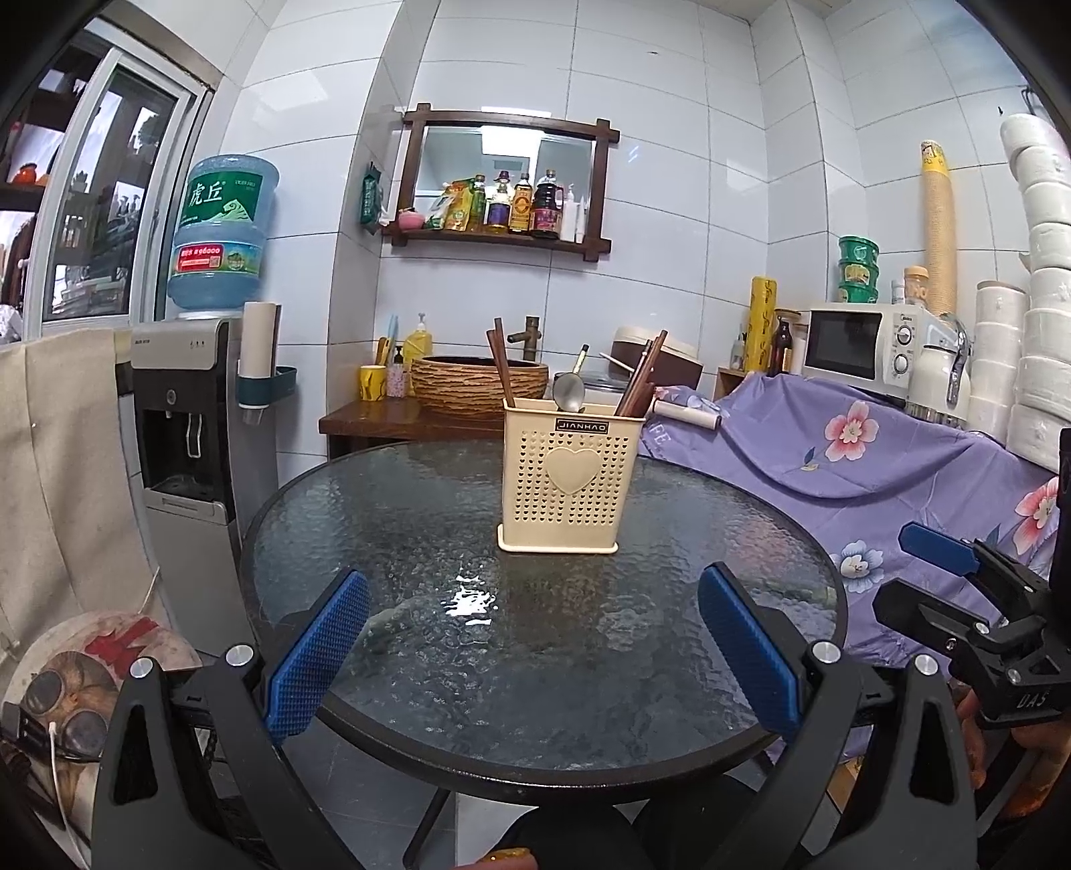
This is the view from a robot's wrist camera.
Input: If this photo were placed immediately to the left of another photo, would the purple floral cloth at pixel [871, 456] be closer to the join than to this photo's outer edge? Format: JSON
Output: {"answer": "yes"}
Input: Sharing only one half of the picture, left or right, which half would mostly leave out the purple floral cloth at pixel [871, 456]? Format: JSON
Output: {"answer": "left"}
